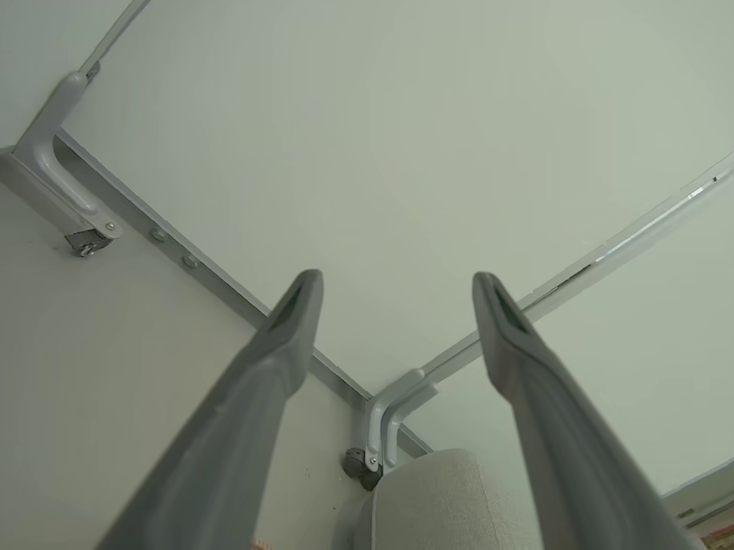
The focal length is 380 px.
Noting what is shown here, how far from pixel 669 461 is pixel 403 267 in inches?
44.68

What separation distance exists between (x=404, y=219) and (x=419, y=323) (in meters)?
0.273

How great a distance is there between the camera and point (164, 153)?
2.457 ft

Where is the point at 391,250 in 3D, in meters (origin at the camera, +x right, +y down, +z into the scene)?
(0.055, -0.055, 0.841)

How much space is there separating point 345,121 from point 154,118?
366 millimetres

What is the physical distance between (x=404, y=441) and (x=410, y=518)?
0.464m

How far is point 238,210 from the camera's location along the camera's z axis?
2.633ft

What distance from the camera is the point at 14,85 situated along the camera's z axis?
494 mm

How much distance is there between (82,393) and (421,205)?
66.9cm

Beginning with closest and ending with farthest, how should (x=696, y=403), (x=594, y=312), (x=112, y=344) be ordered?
(x=112, y=344), (x=594, y=312), (x=696, y=403)

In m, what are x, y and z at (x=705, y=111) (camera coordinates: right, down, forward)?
(0.693, -0.335, 0.697)

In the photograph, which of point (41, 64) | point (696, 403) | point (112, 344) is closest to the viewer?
point (41, 64)

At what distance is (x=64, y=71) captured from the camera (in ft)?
1.811

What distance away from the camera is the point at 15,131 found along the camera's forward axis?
578 mm

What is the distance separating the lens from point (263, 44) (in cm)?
65.7

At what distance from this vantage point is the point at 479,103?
69.9 centimetres

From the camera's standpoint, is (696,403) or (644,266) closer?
(644,266)

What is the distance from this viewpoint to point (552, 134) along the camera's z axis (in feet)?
2.371

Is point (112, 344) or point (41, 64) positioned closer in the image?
point (41, 64)

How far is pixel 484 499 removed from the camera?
0.611m

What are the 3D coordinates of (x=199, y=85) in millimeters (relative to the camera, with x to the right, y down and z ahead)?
(-312, -353, 691)

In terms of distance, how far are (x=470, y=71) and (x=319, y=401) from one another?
2.714ft
